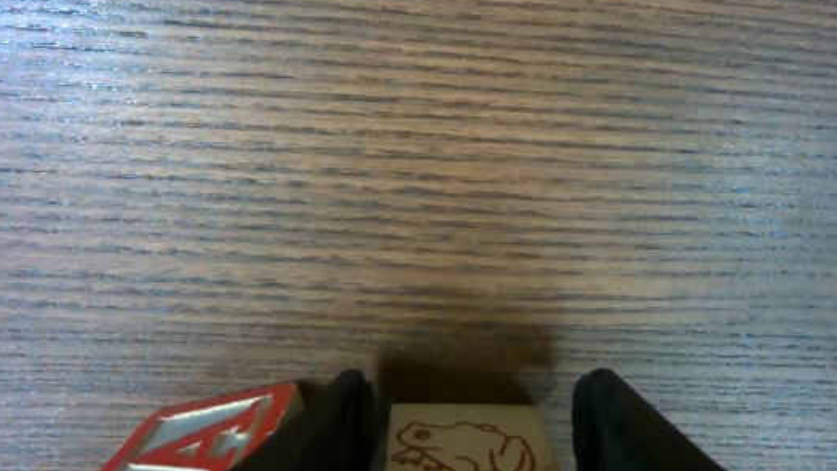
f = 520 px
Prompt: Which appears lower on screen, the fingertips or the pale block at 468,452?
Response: the pale block at 468,452

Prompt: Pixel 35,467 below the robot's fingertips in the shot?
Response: yes

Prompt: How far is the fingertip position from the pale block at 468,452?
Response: 1.0 centimeters

